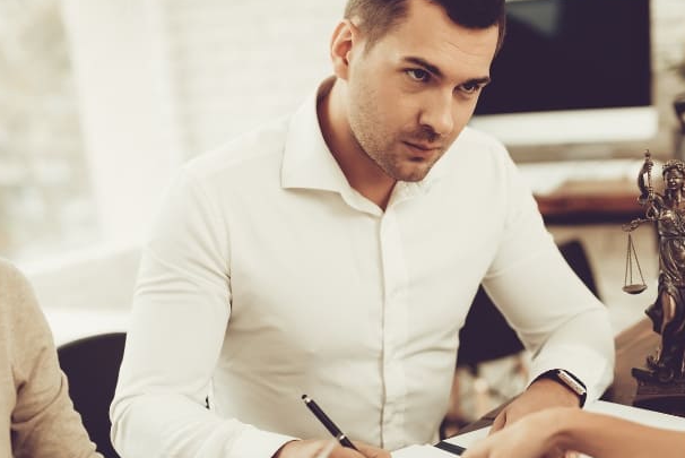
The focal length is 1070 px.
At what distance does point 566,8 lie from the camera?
3.85m

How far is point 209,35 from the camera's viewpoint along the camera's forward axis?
4.57 metres

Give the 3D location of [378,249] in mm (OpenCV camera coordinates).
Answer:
(58, 33, 1725)

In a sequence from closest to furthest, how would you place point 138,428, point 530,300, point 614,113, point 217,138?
point 138,428 < point 530,300 < point 614,113 < point 217,138

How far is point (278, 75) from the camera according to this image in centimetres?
448

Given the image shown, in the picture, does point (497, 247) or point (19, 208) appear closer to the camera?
point (497, 247)

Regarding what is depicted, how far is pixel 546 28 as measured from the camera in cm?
389

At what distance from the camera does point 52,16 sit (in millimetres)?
4270

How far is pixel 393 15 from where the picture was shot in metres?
1.57

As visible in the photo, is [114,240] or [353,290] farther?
[114,240]

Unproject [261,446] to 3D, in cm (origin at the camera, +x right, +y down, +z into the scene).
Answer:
(-10, 27, 134)

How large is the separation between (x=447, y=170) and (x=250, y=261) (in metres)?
0.40

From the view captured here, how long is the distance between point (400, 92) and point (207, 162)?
333 mm

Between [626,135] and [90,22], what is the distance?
2220 millimetres

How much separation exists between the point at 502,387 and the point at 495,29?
275 centimetres

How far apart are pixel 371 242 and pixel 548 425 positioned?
637 mm

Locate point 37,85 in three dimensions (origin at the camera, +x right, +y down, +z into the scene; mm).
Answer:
(-1186, -560, 4213)

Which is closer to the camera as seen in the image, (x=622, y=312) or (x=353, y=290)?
(x=353, y=290)

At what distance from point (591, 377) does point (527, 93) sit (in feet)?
8.37

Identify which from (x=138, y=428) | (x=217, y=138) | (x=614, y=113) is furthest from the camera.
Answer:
(x=217, y=138)

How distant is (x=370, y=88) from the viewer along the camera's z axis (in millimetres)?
1615

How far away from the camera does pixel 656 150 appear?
4.06 meters

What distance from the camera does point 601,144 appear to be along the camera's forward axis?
411 centimetres
